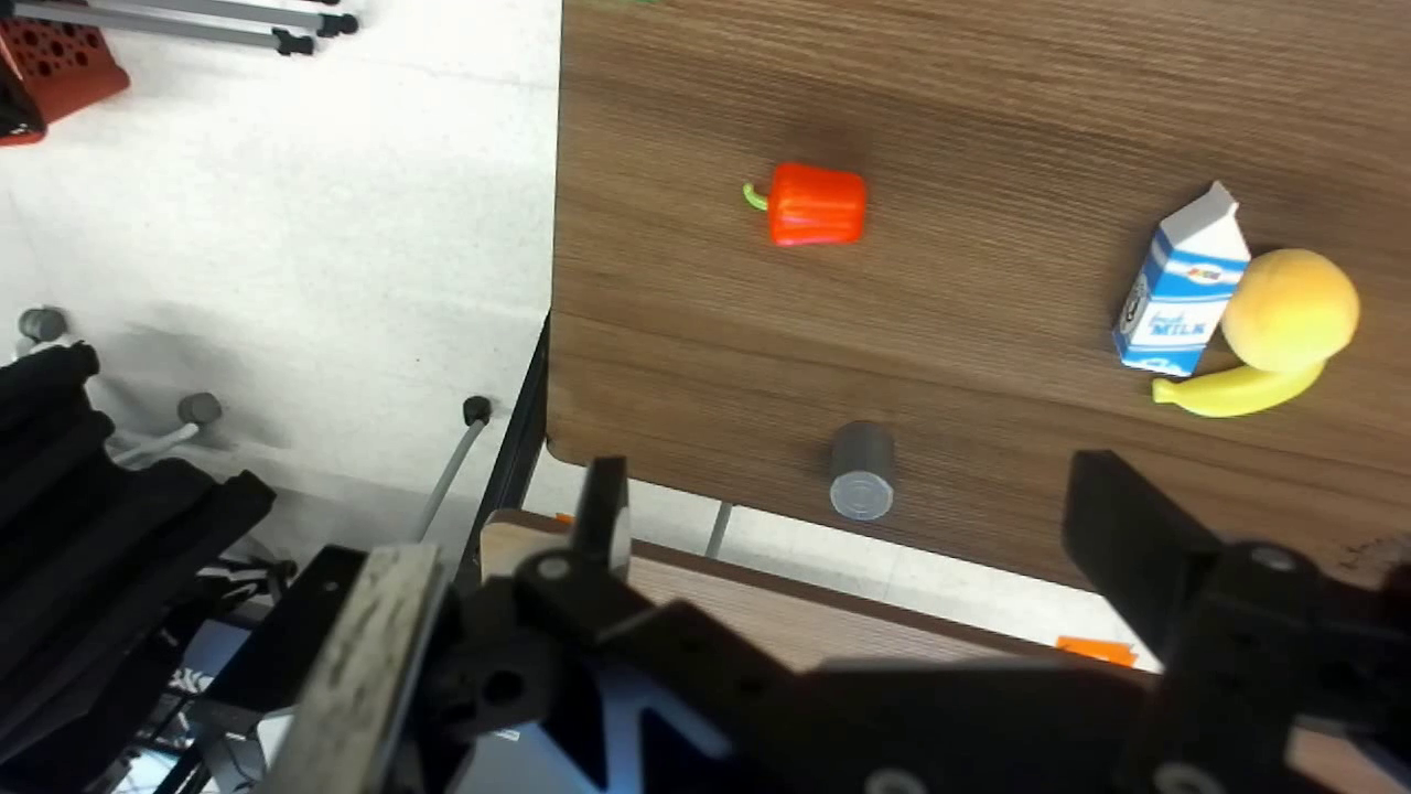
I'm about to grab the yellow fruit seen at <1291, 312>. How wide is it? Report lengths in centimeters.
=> Around 6.2 cm.
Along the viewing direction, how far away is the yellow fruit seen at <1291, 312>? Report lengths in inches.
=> Around 16.6 in.
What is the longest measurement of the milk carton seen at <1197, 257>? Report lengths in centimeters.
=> Around 10.4 cm.
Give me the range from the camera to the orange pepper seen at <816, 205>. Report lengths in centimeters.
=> Around 47.1 cm.
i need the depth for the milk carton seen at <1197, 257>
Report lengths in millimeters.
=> Around 425 mm.
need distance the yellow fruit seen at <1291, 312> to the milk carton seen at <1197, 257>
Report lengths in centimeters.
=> Around 5.5 cm.
